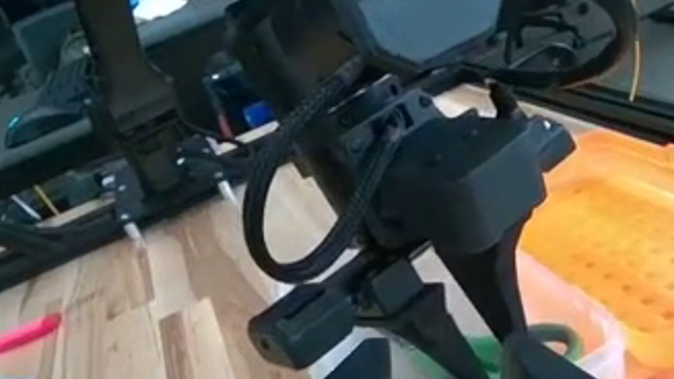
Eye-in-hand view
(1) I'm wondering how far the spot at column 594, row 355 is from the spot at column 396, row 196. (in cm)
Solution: Measured in 3D, the distance from the spot at column 396, row 196 to the spot at column 594, row 355 is 11.5 cm.
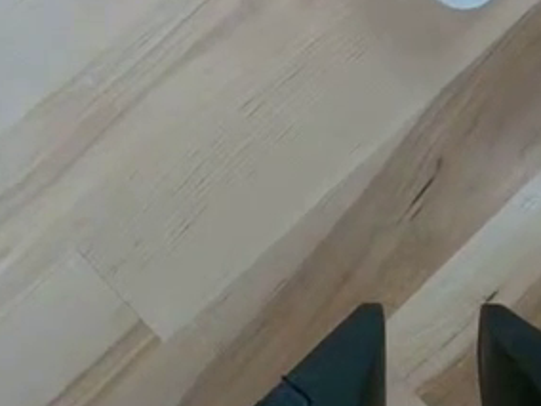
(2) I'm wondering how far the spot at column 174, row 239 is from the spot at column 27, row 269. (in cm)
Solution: Measured in 3D, the distance from the spot at column 27, row 269 to the spot at column 174, row 239 is 4.7 cm.
